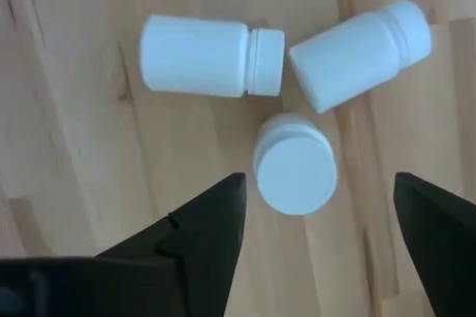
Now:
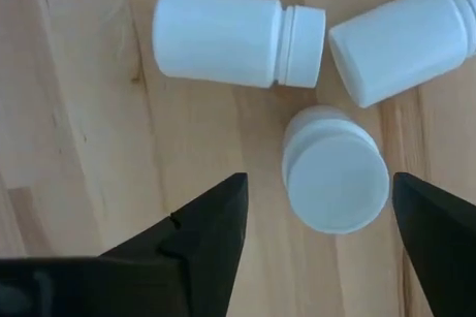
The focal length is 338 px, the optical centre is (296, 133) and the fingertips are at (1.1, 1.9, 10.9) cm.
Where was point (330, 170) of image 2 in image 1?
[292, 164]
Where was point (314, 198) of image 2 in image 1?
[280, 186]
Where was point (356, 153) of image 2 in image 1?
[313, 150]
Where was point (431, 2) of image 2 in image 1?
[368, 25]
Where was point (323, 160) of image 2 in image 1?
[285, 156]
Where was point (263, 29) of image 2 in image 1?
[233, 49]
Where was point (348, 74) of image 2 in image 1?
[306, 85]
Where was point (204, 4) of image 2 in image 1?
[184, 31]
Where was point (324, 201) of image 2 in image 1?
[288, 188]
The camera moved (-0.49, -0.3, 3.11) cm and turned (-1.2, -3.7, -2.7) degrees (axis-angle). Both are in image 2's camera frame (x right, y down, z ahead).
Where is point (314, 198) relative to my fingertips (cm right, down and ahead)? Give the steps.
Match in image 1: (280, 186)
Lens distortion: small
Corrected for the turn = (280, 186) rotated by (1.2, 3.7, 2.7) degrees = (300, 178)
Disparity in y = 178 - 198 = -20 px
Pixels from centre = 178 - 133 = 45 px
Depth = (focal length × move down - pixels from centre × move ahead) / disparity = (338 × (-0.3) - 45 × 3.11) / (-20) = (-101.4 - 139.95) / (-20) = -241.35 / (-20) = 12.1 cm
Right of the camera = (x - centre x) × depth / focal length = (314 - 296) × 12.1 / 338 = 0.6 cm
Down from the camera = (y - centre y) × depth / focal length = (198 - 133) × 12.1 / 338 = 2.3 cm
From the fingertips = (right, down, depth) - fingertips = (0.6, 2.3, 12.1) - (1.1, 1.9, 10.9) = (-0.5, 0.4, 1.2) cm
If I closed now, would that point be between the fingertips? maybe
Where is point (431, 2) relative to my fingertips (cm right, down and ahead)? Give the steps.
Match in image 1: (368, 25)
Lens distortion: small
Corrected for the turn = (368, 25) rotated by (1.2, 3.7, 2.7) degrees = (397, 19)
Disparity in x = 397 - 431 = -34 px
Pixels from centre = 397 - 296 = 101 px
Depth = (focal length × move right - pixels from centre × move ahead) / disparity = (338 × (-0.49) - 101 × 3.11) / (-34) = (-165.62 - 314.11) / (-34) = -479.73 / (-34) = 14.1 cm
Right of the camera = (x - centre x) × depth / focal length = (431 - 296) × 14.1 / 338 = 5.6 cm
Down from the camera = (y - centre y) × depth / focal length = (2 - 133) × 14.1 / 338 = -5.5 cm
From the fingertips = (right, down, depth) - fingertips = (5.6, -5.5, 14.1) - (1.1, 1.9, 10.9) = (4.5, -7.4, 3.2) cm
If I closed now, would that point be between the fingertips? no
